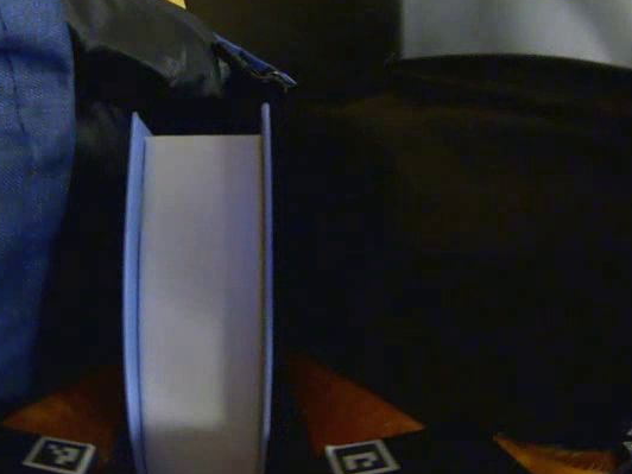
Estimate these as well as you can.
Q: The spot at (348,405) closer than the spot at (450,20)? Reply YES or NO.
A: YES
Q: The spot at (290,42) closer than the spot at (59,442)? Reply YES or NO.
A: NO
Q: Is the camera more than 45 cm away from the spot at (392,31)? Reply YES or NO.
A: NO
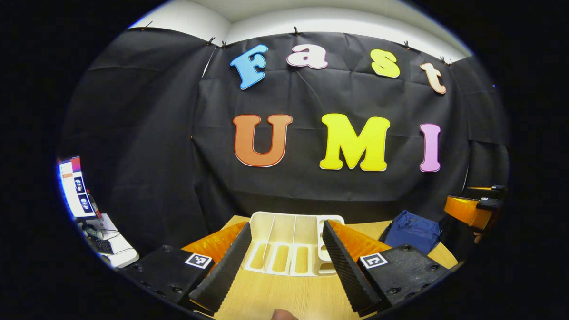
Q: The spot at (324,115) closer than the spot at (206,121)? Reply YES or NO.
A: YES
Q: Is the camera more than 120 cm away from the spot at (393,136)? Reply YES or NO.
A: NO
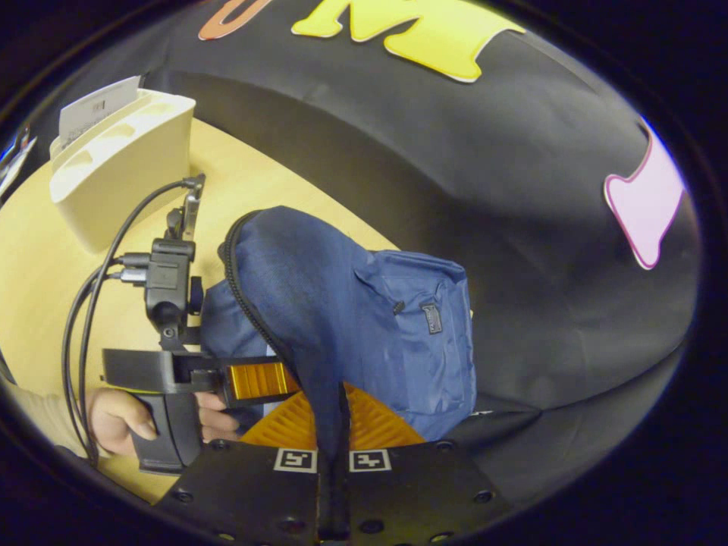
Q: The spot at (205,346) closer than the spot at (415,370)? Reply YES or NO.
A: YES
Q: Is the camera more than 10 cm away from the spot at (164,158)? Reply YES or NO.
A: YES
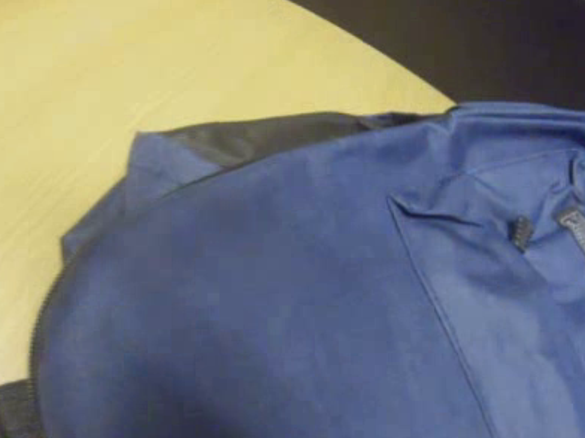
Q: The spot at (139,122) closer than the schoolbag at pixel (345,383)? Reply YES or NO.
A: NO
Q: Is the camera more than 80 cm away from the spot at (446,43)? Reply YES or NO.
A: NO
